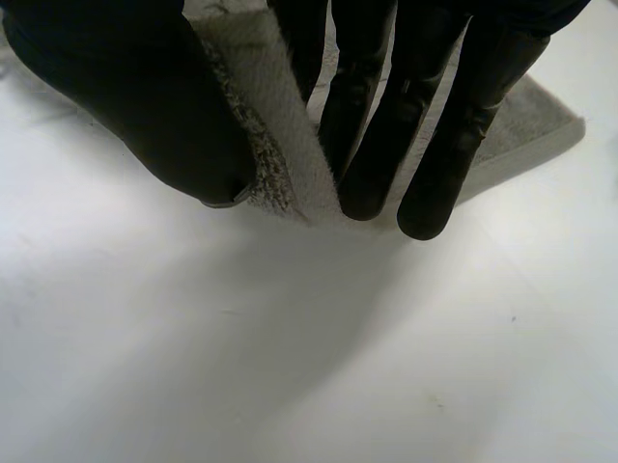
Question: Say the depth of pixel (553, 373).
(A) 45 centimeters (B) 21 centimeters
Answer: B

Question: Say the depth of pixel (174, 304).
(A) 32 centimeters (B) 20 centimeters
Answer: B

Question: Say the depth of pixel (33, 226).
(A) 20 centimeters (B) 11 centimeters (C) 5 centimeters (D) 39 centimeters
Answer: A

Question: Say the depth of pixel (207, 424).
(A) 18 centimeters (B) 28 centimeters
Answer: A

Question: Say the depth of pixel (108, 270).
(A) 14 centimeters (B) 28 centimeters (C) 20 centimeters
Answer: C

